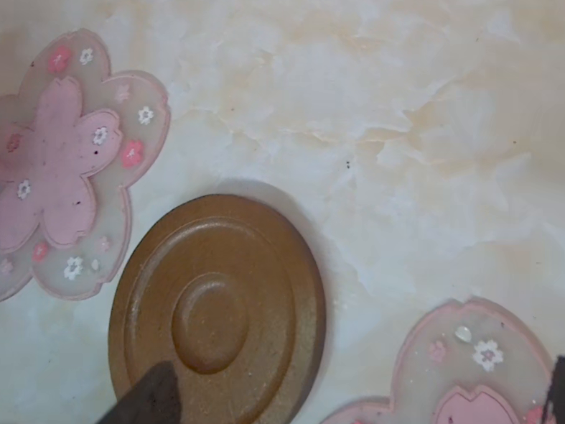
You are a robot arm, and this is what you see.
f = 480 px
The spot at (370, 273) sits 23 cm from the camera.
The z-distance from the camera to the spot at (162, 303) is 26 cm.
The estimated depth of the spot at (150, 151) from the camera is 29 cm.
The camera is separated from the spot at (405, 58) by 23 cm.
